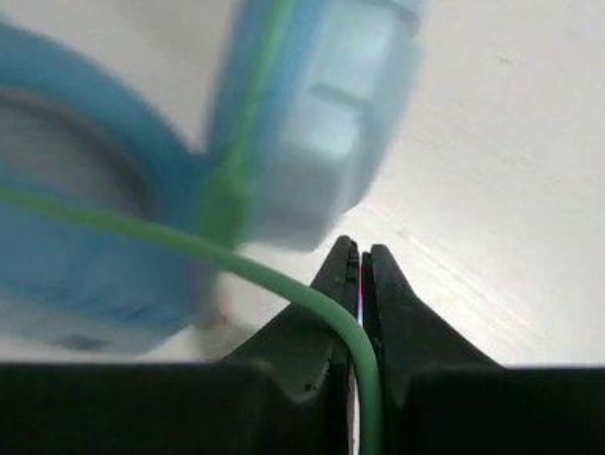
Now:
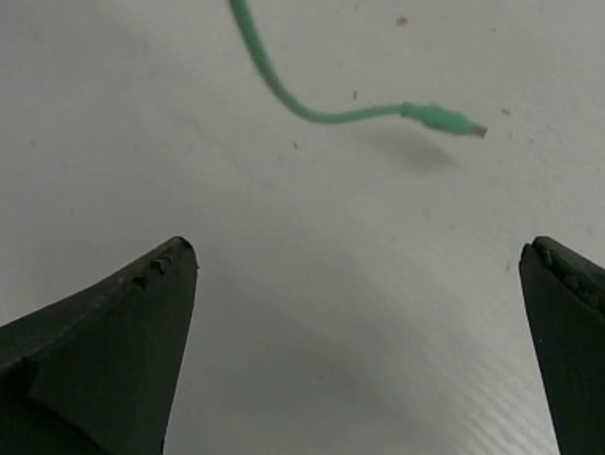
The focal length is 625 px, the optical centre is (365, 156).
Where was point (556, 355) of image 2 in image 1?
on the gripper
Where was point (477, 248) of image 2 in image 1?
[486, 150]
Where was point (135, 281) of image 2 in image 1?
on the gripper
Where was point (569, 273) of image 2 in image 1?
on the gripper
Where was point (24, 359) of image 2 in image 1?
on the gripper
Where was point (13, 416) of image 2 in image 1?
on the gripper
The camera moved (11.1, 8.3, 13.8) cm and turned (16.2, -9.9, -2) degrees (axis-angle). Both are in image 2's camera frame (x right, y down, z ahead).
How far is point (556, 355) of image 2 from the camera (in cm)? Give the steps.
Match in image 1: it moves with the camera, so can't triangulate
Estimated depth ≈ 12.4 cm
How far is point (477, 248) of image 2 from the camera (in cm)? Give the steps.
Match in image 1: (486, 150)
Lens distortion: small
Corrected for the turn = (486, 150) rotated by (-16.2, 9.9, 2) degrees = (608, 343)
Shift in x = 608 - 477 = 131 px
Pixels from centre = 608 - 365 = 243 px
Depth = (focal length × move right - pixels from centre × move ahead) / shift = (625 × 11.1 - 243 × 13.8) / 131 = (6937.5 - 3353.4) / 131 = 3584.1 / 131 = 27.4 cm
